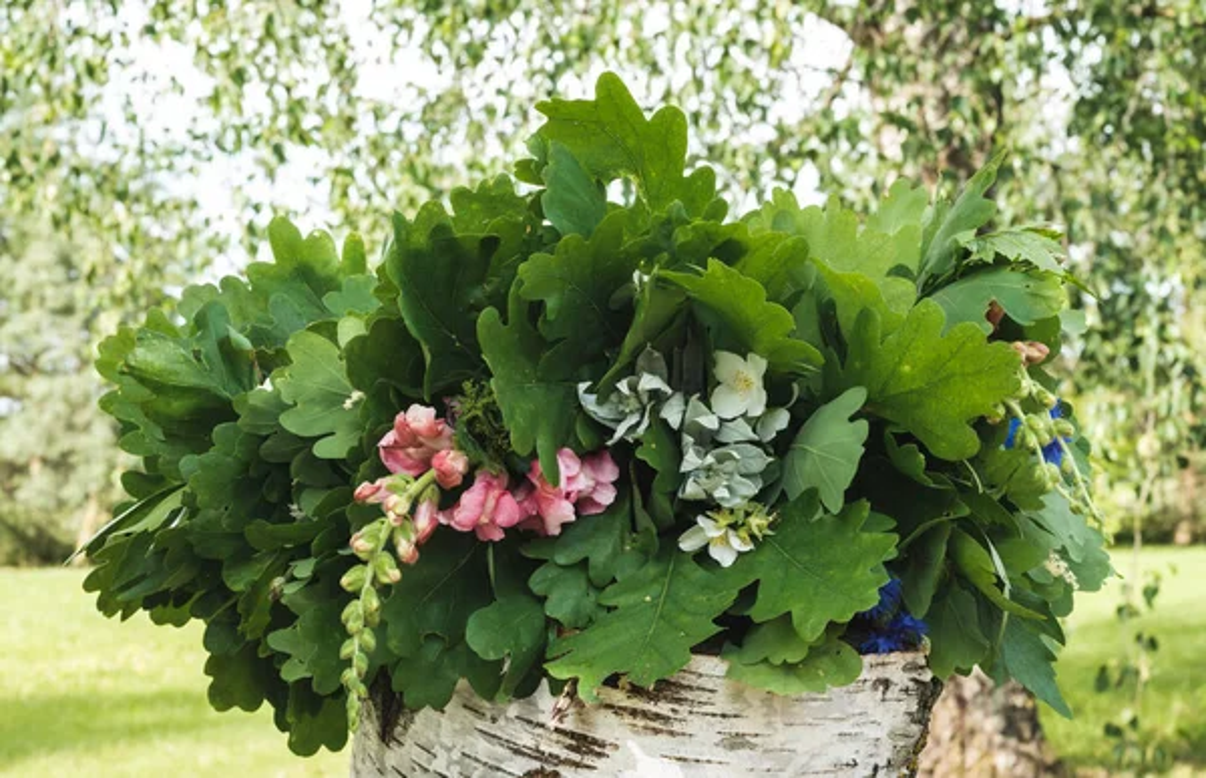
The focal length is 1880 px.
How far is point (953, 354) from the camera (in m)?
0.81
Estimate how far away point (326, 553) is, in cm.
86.7
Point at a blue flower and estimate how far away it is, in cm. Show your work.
Pixel: (895, 636)
Opposite edges: (859, 650), (927, 626)
Size in pixels = √((927 - 859)² + (650 - 626)²) = 72 px
Real size ≈ 3.4 cm
Depth = focal length · real size / size in pixels = 1880 · 3.4 / 72 = 88.8 cm
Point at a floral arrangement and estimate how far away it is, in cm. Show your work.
Pixel: (610, 445)
Opposite edges: (127, 477), (1068, 413)
Size in pixels = √((1068 - 127)² + (477 - 413)²) = 943 px
Real size ≈ 42.7 cm
Depth = focal length · real size / size in pixels = 1880 · 42.7 / 943 = 85.1 cm
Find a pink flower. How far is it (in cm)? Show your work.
Pixel: (553, 495)
Opposite edges: (545, 533), (567, 449)
Size in pixels = √((567 - 545)² + (533 - 449)²) = 87 px
Real size ≈ 3.9 cm
Depth = focal length · real size / size in pixels = 1880 · 3.9 / 87 = 84.3 cm
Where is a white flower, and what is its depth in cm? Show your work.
Pixel: (714, 541)
Opposite edges: (684, 533), (752, 549)
Size in pixels = √((752 - 684)² + (549 - 533)²) = 70 px
Real size ≈ 3.1 cm
Depth = focal length · real size / size in pixels = 1880 · 3.1 / 70 = 83.3 cm
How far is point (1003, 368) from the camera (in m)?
0.80
